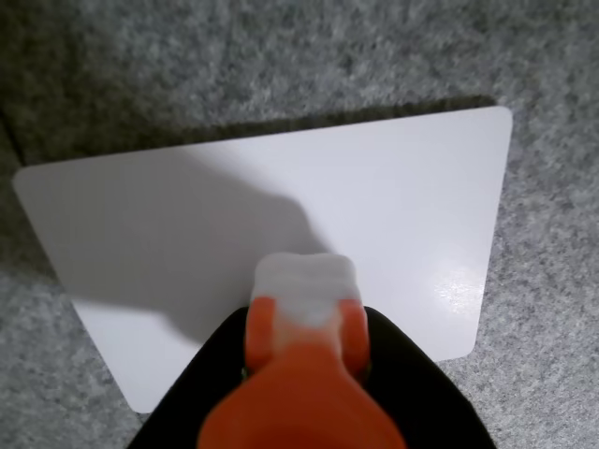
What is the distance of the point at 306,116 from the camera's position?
0.091 m

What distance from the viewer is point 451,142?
0.095 m

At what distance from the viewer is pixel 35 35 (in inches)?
3.07

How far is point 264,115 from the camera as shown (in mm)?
91

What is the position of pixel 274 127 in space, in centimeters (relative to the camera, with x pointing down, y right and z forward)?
(-3.9, -0.7, 9.2)

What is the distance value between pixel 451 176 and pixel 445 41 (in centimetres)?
5.1

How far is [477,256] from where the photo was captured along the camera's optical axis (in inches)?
4.52

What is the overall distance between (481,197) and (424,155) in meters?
0.035

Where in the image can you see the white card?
(187, 234)

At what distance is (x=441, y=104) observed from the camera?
92 millimetres

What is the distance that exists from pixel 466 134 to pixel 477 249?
0.186ft

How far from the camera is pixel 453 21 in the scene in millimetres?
83

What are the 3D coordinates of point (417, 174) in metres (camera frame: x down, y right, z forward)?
(-0.021, 0.054, 0.099)

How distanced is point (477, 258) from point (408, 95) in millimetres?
86

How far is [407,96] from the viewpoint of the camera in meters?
0.091
